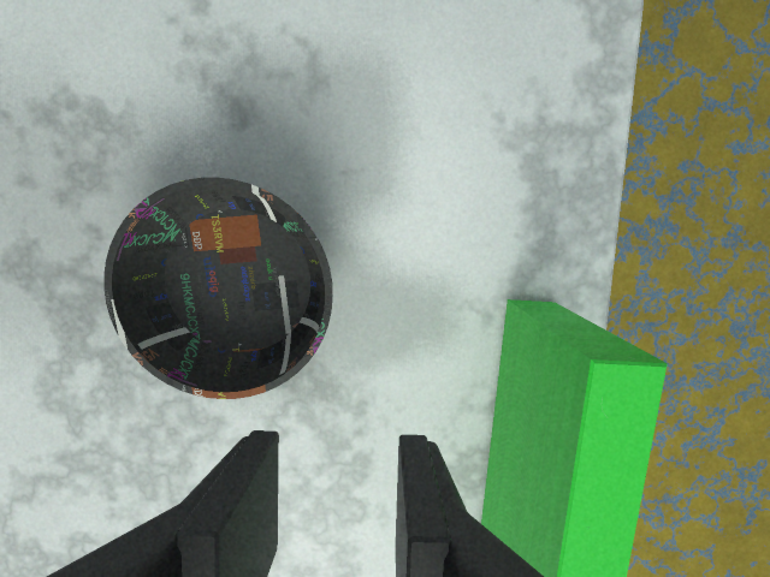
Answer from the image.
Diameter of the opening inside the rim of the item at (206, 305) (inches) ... 3
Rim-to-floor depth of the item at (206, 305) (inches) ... 1
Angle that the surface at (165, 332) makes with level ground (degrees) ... 63
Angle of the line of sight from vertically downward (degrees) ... 11
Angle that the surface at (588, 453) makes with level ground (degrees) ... 0
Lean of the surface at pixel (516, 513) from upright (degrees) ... 0
